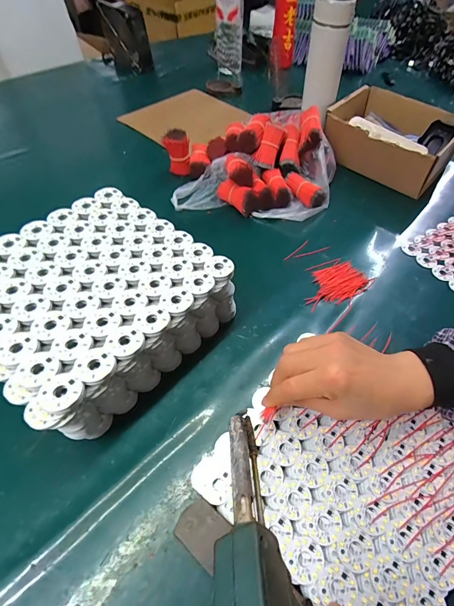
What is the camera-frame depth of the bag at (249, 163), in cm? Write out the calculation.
Edge pixels: (173, 192), (335, 171)
Real size across the line of sight ≈ 28.8 cm
Size in the image = √((335 - 173)² + (192 - 171)²) = 163 px
Focal length ≈ 320 px
Depth = focal length × real size / size in the image = 320 × 28.8 / 163 = 56.5 cm
